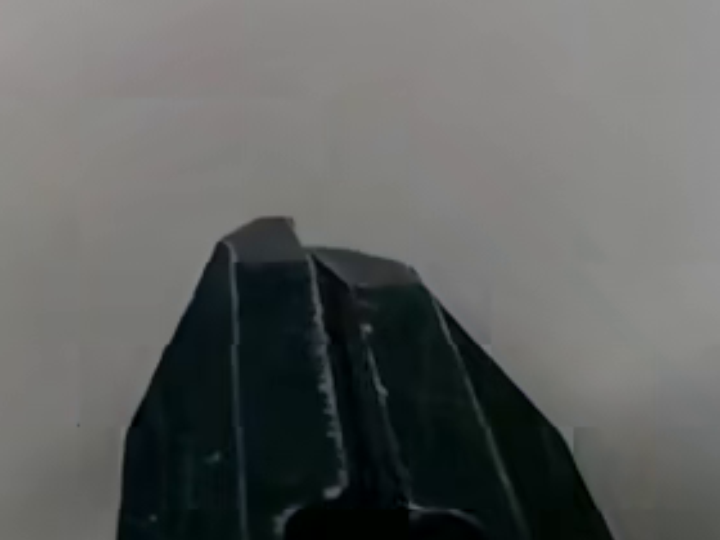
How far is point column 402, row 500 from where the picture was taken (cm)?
6.4 centimeters.
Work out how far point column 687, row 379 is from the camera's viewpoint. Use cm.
10.6 centimeters.
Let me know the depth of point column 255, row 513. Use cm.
6.1 centimeters.
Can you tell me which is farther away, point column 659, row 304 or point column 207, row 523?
Point column 659, row 304.
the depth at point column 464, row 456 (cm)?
6.8 centimeters.
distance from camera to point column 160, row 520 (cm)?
6.1 centimeters.
